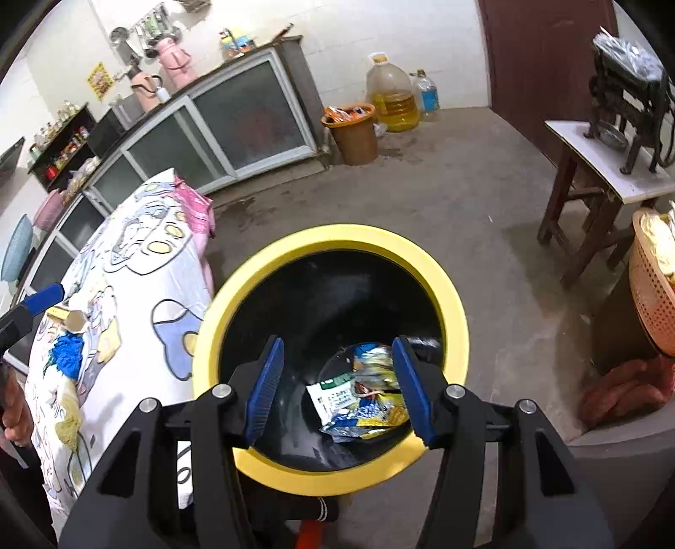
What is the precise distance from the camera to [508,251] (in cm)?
72.8

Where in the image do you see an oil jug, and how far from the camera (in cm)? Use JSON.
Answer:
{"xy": [390, 101], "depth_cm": 122.9}

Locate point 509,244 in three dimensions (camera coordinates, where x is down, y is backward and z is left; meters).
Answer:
(-0.106, -0.743, -0.591)

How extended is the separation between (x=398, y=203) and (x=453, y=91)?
1.133 meters

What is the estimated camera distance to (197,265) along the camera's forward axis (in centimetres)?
43.9

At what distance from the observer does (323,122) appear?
108.5 cm

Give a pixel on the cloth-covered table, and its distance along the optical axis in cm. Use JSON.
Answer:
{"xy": [139, 254], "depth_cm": 35.2}

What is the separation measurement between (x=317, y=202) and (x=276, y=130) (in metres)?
0.436

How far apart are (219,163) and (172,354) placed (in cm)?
129.1

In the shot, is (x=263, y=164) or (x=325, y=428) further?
(x=263, y=164)

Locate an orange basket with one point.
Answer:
(654, 287)

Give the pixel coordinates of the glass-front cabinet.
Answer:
(236, 127)

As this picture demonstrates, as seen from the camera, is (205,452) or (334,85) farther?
(334,85)

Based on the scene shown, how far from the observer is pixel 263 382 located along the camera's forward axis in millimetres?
85

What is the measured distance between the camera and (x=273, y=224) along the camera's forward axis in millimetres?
1166

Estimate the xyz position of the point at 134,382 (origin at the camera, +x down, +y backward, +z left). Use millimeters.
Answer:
(112, -191, 211)

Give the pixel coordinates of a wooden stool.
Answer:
[591,182]

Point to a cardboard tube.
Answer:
(78, 321)

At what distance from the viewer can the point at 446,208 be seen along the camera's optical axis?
3.006ft

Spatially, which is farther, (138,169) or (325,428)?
(138,169)

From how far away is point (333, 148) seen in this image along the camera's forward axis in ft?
4.247

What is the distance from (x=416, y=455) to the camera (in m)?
0.143

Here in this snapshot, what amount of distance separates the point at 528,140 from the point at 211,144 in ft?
5.756
